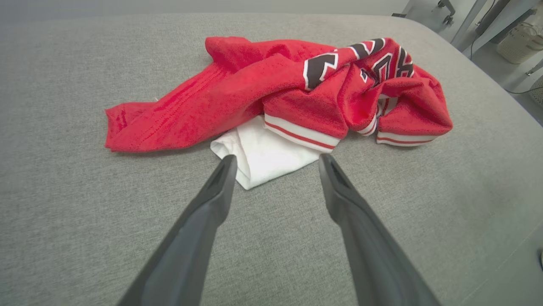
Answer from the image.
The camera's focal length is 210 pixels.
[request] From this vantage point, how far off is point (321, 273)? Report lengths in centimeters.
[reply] About 15.9 centimeters
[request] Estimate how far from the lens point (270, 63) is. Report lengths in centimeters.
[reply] About 19.6 centimeters
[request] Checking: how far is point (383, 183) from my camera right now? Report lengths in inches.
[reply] About 8.2 inches
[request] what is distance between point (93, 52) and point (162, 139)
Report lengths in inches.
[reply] About 6.5 inches
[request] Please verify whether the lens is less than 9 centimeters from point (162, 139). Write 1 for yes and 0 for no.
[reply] 0
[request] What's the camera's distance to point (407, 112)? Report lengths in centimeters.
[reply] About 21.4 centimeters
